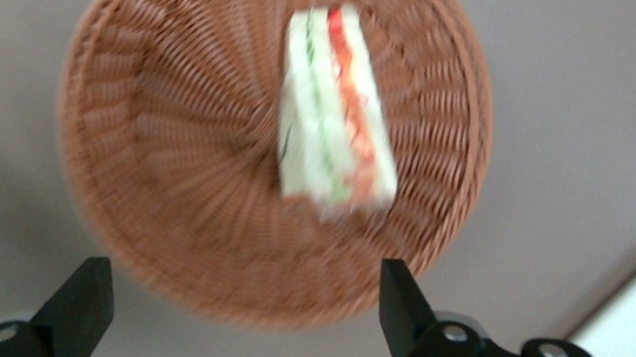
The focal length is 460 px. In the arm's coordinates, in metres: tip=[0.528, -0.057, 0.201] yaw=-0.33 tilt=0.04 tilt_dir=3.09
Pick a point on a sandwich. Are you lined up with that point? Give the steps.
Sandwich: at (336, 111)
Where the gripper would land: (276, 143)
Error right in the picture ≈ 0.038 m
Error up in the picture ≈ 0.040 m
Picture right, in the arm's axes = (cos(yaw), sin(yaw)) = (cos(-0.33), sin(-0.33)) = (0.946, -0.324)
Picture up, in the arm's axes = (-sin(yaw), cos(yaw)) = (0.324, 0.946)
Move = error right · picture right + error up · picture up = 0.038 · (0.946, -0.324) + 0.040 · (0.324, 0.946) = (0.049, 0.026) m
New position = tip + move = (0.528, -0.057) + (0.049, 0.026) = (0.577, -0.031) m
Distance to move = √(0.049² + 0.026²) = 0.055 m
Lined up (within 0.02 m)? 0.055 ≥ 0.02, so no
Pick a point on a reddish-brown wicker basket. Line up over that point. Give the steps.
Reddish-brown wicker basket: at (161, 126)
Where the gripper would land: (276, 143)
Error right in the picture ≈ -0.088 m
Error up in the picture ≈ 0.014 m
Picture right, in the arm's axes = (cos(yaw), sin(yaw)) = (cos(-0.33), sin(-0.33)) = (0.946, -0.324)
Picture up, in the arm's axes = (-sin(yaw), cos(yaw)) = (0.324, 0.946)
Move = error right · picture right + error up · picture up = -0.088 · (0.946, -0.324) + 0.014 · (0.324, 0.946) = (-0.079, 0.042) m
New position = tip + move = (0.528, -0.057) + (-0.079, 0.042) = (0.449, -0.015) m
Distance to move = √((-0.079)² + 0.042²) = 0.089 m
Lined up before the move (within 0.02 m)? 0.089 ≥ 0.02, so no
